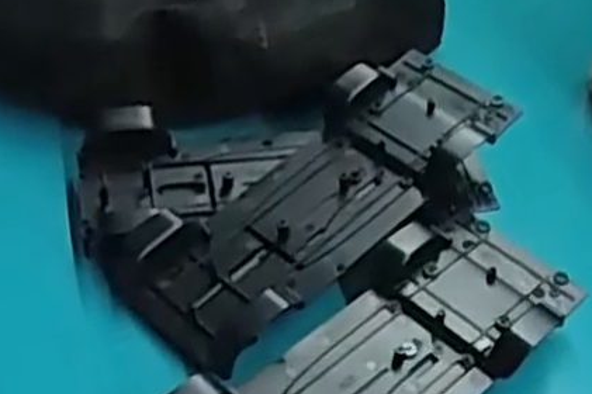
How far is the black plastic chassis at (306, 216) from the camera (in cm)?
45.0
